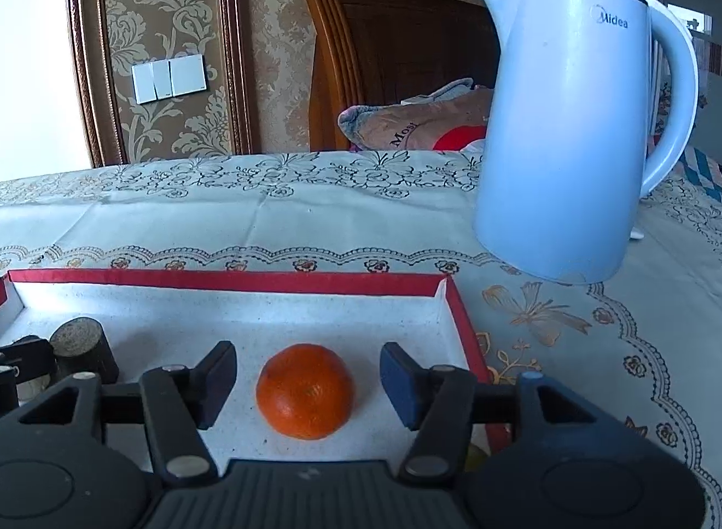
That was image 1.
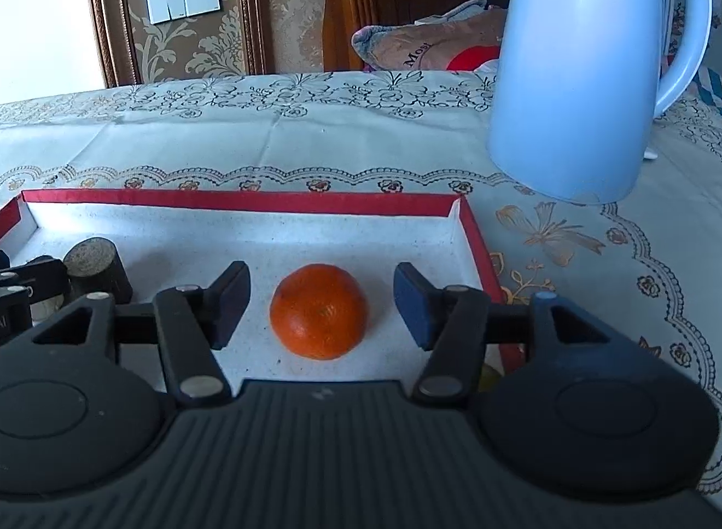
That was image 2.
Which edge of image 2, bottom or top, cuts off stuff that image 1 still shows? Top
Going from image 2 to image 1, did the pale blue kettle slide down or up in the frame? Down
